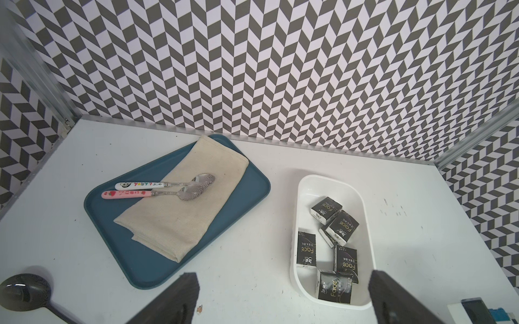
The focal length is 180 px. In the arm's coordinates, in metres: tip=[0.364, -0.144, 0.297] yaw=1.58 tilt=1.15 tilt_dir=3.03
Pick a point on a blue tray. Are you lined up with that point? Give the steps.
Blue tray: at (146, 268)
Spot straight below the gripper: (227, 303)
Gap right in the picture: about -0.146 m
Gap up in the picture: about 0.047 m
Picture right, in the arm's axes = (cos(yaw), sin(yaw)) = (cos(1.58), sin(1.58)) = (-0.009, 1.000)
Picture up, in the arm's axes = (-sin(yaw), cos(yaw)) = (-1.000, -0.009)
Move = gap right * picture right + gap up * picture up = -0.146 * (-0.009, 1.000) + 0.047 * (-1.000, -0.009) = (-0.046, -0.146) m
New position = tip + move = (0.364, -0.144) + (-0.046, -0.146) = (0.318, -0.290) m
Length of the move = sqrt((-0.046)^2 + (-0.146)^2) = 0.153 m
Lined up (within 0.02 m)? 0.153 >= 0.02, so no
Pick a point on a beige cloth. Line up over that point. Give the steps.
Beige cloth: at (168, 223)
Spot straight below the gripper: (227, 303)
Gap right in the picture: about -0.131 m
Gap up in the picture: about 0.120 m
Picture right, in the arm's axes = (cos(yaw), sin(yaw)) = (cos(1.58), sin(1.58)) = (-0.009, 1.000)
Picture up, in the arm's axes = (-sin(yaw), cos(yaw)) = (-1.000, -0.009)
Move = gap right * picture right + gap up * picture up = -0.131 * (-0.009, 1.000) + 0.120 * (-1.000, -0.009) = (-0.119, -0.132) m
New position = tip + move = (0.364, -0.144) + (-0.119, -0.132) = (0.245, -0.276) m
Length of the move = sqrt((-0.119)^2 + (-0.132)^2) = 0.178 m
Already lined up (within 0.02 m)? 0.178 >= 0.02, so no
